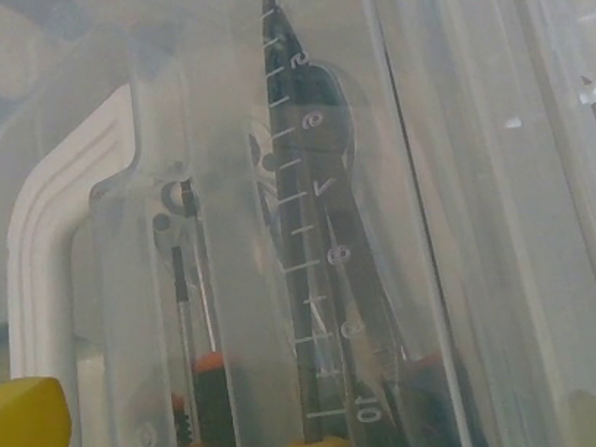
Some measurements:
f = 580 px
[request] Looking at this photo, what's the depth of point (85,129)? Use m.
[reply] 0.127 meters
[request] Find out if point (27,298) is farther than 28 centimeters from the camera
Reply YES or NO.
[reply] NO
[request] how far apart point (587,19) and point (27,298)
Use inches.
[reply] 5.4 inches
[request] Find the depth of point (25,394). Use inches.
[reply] 3.5 inches
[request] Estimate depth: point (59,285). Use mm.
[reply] 132 millimeters
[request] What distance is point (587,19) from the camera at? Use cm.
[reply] 11.8 centimeters
